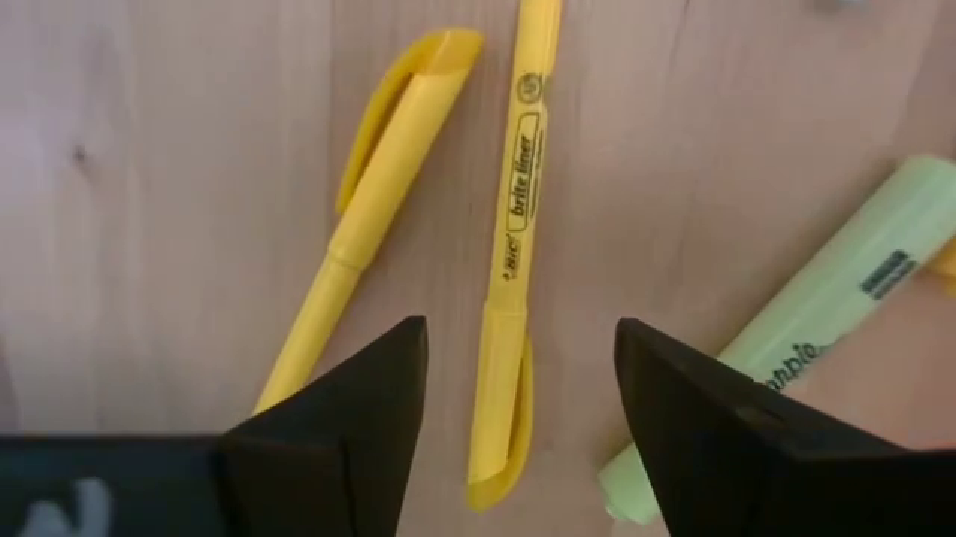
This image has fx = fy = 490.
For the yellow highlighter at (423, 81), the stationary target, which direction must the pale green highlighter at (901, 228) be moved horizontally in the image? left
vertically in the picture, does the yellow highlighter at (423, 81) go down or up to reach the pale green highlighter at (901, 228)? down
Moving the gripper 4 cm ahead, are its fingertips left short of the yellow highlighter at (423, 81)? no
